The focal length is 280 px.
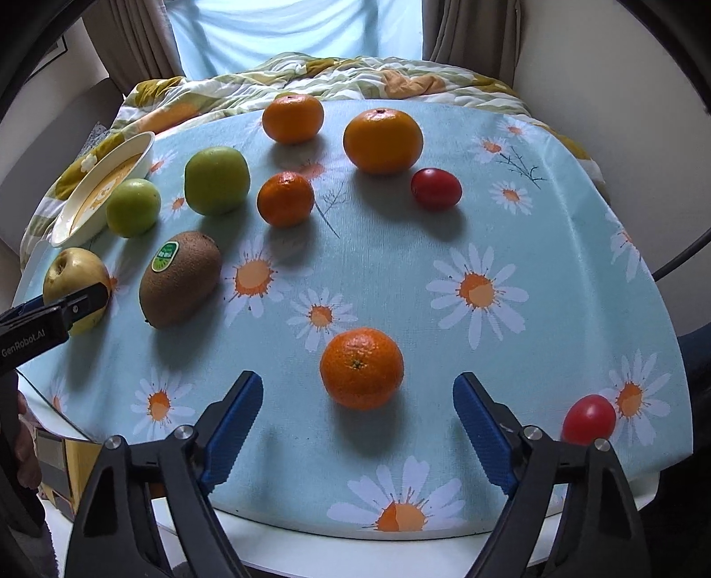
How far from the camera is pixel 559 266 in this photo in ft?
0.50

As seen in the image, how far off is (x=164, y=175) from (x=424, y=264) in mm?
295

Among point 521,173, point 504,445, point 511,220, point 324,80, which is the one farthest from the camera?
point 324,80

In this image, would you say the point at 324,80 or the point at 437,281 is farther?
the point at 324,80

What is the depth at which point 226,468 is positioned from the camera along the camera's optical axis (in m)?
0.07

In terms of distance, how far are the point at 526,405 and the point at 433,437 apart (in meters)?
0.05

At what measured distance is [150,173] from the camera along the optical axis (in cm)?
25.1

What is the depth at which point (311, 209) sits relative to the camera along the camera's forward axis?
170mm

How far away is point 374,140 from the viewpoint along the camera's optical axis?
16.5 cm

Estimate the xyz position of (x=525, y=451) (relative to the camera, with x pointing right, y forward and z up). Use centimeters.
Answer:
(5.0, 5.9, -4.7)

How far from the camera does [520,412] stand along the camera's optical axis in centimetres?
11.2

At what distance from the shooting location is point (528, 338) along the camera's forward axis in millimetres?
132

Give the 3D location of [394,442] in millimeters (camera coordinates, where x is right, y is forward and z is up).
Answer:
(18, 112, -71)

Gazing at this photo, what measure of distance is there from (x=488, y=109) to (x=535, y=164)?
560 mm

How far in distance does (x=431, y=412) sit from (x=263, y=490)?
3.59 inches

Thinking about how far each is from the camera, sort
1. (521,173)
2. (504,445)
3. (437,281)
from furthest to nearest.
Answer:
(521,173) → (437,281) → (504,445)

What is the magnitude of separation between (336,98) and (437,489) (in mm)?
681

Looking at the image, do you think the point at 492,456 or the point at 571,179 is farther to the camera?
the point at 571,179

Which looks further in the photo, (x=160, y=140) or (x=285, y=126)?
(x=160, y=140)

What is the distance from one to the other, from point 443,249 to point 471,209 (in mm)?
46

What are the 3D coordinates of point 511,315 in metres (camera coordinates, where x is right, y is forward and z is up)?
(0.090, 0.139, -0.014)

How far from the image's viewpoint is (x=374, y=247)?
0.545ft

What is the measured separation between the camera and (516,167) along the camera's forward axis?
0.20 meters
